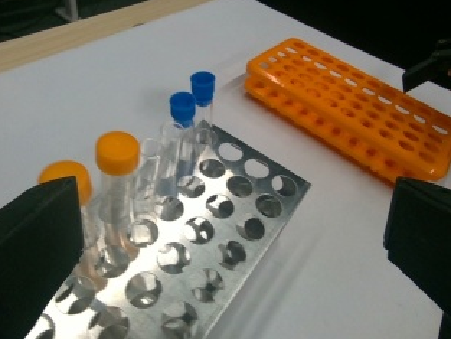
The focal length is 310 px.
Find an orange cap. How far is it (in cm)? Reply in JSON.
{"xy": [115, 143], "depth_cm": 15.0}
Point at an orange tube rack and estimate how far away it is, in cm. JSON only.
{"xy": [392, 133], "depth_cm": 33.4}
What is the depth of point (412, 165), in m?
0.312
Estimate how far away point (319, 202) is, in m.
0.317
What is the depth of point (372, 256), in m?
0.286
